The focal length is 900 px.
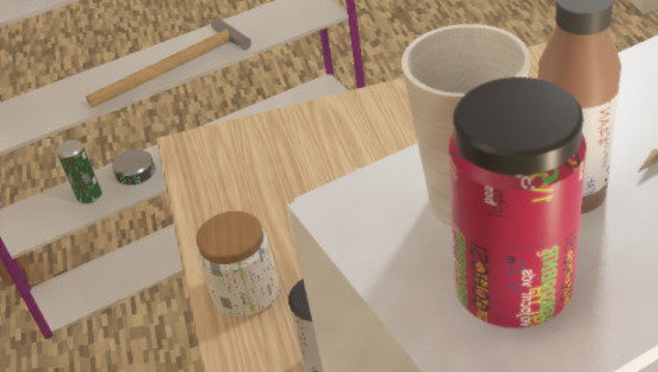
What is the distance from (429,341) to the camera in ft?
1.596

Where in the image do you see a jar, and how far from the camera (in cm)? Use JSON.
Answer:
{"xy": [237, 263], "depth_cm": 101.8}

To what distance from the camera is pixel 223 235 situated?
3.386 feet

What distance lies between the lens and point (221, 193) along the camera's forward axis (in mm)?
1250

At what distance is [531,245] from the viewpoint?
1.430ft

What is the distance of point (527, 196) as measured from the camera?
0.414 meters

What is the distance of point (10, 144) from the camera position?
5.625 feet

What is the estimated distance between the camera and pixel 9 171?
244.6 centimetres

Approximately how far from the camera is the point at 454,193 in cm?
44.7
